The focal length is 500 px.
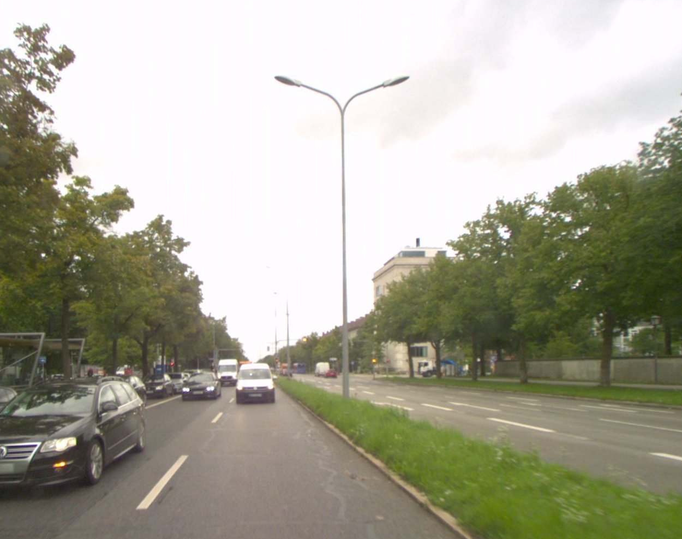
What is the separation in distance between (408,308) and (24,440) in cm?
4721

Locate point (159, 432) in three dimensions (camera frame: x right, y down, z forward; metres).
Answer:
(-4.88, 4.28, 12.21)

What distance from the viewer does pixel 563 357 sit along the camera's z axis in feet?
170

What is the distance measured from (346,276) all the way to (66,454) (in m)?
11.1

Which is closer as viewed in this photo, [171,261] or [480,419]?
[480,419]

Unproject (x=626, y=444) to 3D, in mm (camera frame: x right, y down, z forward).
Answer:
(5849, 3702, 11026)

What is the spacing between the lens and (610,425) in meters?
14.3

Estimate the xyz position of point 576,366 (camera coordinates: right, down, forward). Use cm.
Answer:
(2148, 939, 4984)

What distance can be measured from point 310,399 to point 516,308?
2099 cm

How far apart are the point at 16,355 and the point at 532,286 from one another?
111ft

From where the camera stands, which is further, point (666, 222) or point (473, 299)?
point (473, 299)

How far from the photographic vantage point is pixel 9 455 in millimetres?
5067

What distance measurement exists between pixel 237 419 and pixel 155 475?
821 cm

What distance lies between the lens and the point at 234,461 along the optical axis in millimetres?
8210

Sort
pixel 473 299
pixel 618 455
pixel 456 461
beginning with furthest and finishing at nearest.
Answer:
pixel 473 299
pixel 618 455
pixel 456 461

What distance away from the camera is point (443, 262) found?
4628 cm

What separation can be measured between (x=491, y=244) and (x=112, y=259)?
26999mm

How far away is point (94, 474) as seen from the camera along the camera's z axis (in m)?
5.93

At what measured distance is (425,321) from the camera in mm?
44971

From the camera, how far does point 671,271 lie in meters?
25.4

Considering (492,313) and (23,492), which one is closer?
(23,492)

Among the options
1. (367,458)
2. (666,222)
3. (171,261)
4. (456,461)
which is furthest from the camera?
(171,261)

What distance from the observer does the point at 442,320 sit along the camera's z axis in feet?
133
